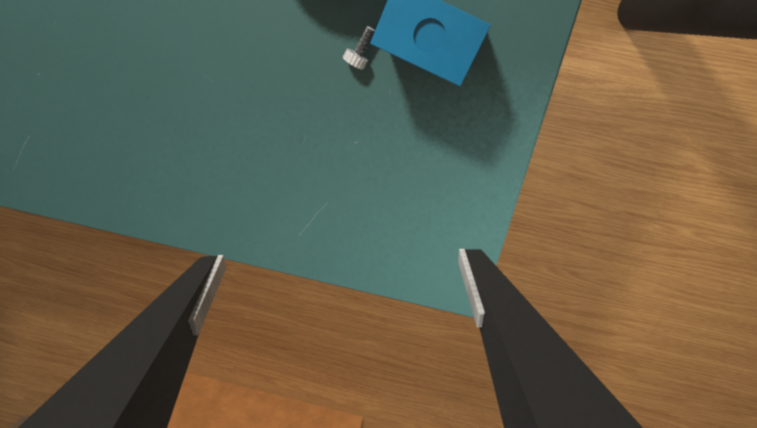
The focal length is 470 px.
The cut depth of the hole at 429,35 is 0.3cm.
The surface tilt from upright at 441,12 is 90 degrees.
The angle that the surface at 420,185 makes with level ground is 0 degrees.
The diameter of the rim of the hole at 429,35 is 2.1cm.
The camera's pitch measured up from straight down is 24 degrees.
